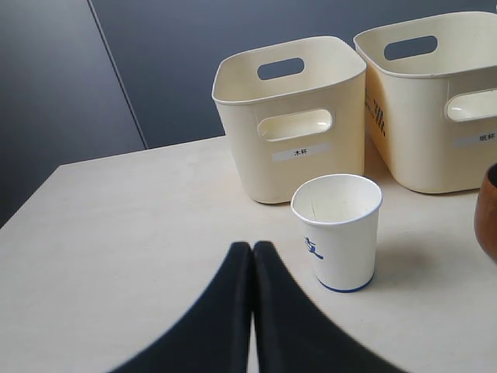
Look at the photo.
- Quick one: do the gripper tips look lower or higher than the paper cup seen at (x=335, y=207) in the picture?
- lower
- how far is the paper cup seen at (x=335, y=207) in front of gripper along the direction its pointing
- around 25.4cm
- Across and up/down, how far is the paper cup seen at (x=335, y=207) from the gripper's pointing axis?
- 9.0cm to the right / 10.3cm down
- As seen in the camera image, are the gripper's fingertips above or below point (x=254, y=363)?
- above
